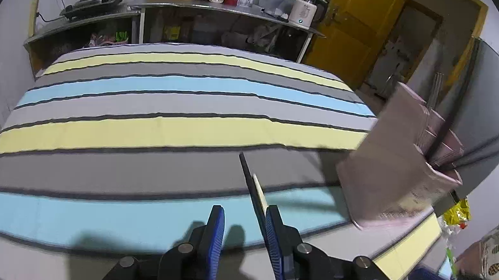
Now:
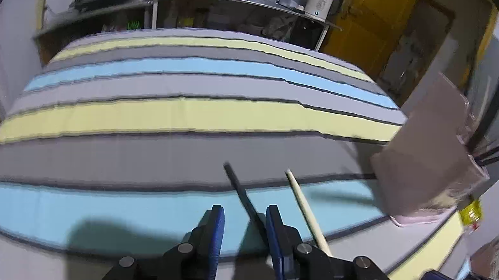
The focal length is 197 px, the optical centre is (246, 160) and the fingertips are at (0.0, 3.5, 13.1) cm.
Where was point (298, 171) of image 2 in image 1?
[261, 180]
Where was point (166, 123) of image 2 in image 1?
[146, 140]
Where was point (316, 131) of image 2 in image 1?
[280, 143]
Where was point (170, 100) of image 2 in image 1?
[149, 119]
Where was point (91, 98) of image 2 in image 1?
[81, 117]
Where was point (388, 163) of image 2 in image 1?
[353, 170]
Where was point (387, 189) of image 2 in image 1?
[350, 194]
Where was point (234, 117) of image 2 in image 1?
[204, 133]
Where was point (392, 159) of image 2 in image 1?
[358, 166]
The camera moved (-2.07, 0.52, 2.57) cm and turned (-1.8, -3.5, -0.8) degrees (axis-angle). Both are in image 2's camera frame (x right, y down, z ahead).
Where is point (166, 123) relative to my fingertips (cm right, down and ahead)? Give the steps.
In image 1: (146, 140)
Lens distortion: large, but it has little effect on this depth
Without the rotation = (146, 140) rotated by (1.8, 3.5, 0.8) degrees = (161, 133)
Shift in y = 133 - 123 = 10 px
Pixels from centre = 133 - 160 = -27 px
Depth = (focal length * move down - pixels from centre * move ahead) / shift = (197 * 0.52 - (-27) * 2.57) / 10 = (102.44 - (-69.39)) / 10 = 171.83 / 10 = 17.2 cm
Right of the camera ≈ -7.5 cm
Down from the camera ≈ -3.5 cm
Offset = (right, down, depth) - fingertips = (-7.5, -3.5, 17.2) - (0.0, 3.5, 13.1) = (-7.5, -7.0, 4.1) cm
If I closed now, would that point be between the fingertips? no
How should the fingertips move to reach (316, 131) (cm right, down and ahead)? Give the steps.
In image 1: (280, 143)
Lens distortion: too large to triangulate
Depth by eye ≈ 20.4 cm
Right of the camera ≈ 7.7 cm
Down from the camera ≈ -3.2 cm
Offset = (right, down, depth) - fingertips = (7.7, -3.2, 20.4) - (0.0, 3.5, 13.1) = (7.7, -6.7, 7.3) cm
If I closed now, would that point be between the fingertips? no
